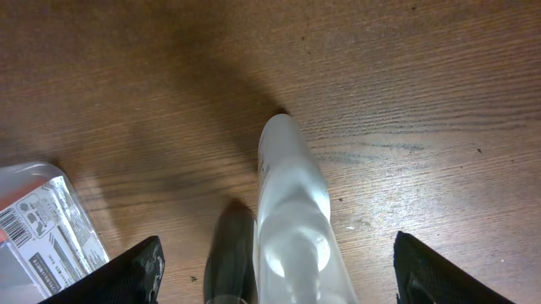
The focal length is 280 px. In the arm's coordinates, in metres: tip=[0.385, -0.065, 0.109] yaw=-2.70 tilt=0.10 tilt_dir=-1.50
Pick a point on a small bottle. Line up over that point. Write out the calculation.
Small bottle: pixel (286, 244)
Spot straight below the gripper: (267, 244)
Error right in the picture ≈ 0.006 m
Error up in the picture ≈ 0.001 m
Picture right, in the arm's axes = (cos(yaw), sin(yaw)) = (cos(-2.70), sin(-2.70)) = (-0.904, -0.427)
Picture up, in the arm's axes = (-sin(yaw), cos(yaw)) = (0.427, -0.904)
Move = error right × picture right + error up × picture up = 0.006 × (-0.904, -0.427) + 0.001 × (0.427, -0.904) = (-0.005, -0.003) m
Target = tip + move = (0.385, -0.065) + (-0.005, -0.003) = (0.380, -0.068) m
Length of the move = √((-0.005)² + (-0.003)²) = 0.006 m
Already lined up (within 0.02 m)? 0.006 < 0.02, so yes
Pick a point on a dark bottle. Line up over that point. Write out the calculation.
Dark bottle: pixel (230, 288)
Spot straight below the gripper: (267, 244)
Error right in the picture ≈ -0.020 m
Error up in the picture ≈ -0.061 m
Picture right, in the arm's axes = (cos(yaw), sin(yaw)) = (cos(-2.70), sin(-2.70)) = (-0.904, -0.427)
Picture up, in the arm's axes = (-sin(yaw), cos(yaw)) = (0.427, -0.904)
Move = error right × picture right + error up × picture up = -0.020 × (-0.904, -0.427) + (-0.061) × (0.427, -0.904) = (-0.008, 0.064) m
Target = tip + move = (0.385, -0.065) + (-0.008, 0.064) = (0.377, -0.001) m
Length of the move = √((-0.008)² + 0.064²) = 0.064 m
Already lined up (within 0.02 m)? 0.064 ≥ 0.02, so no
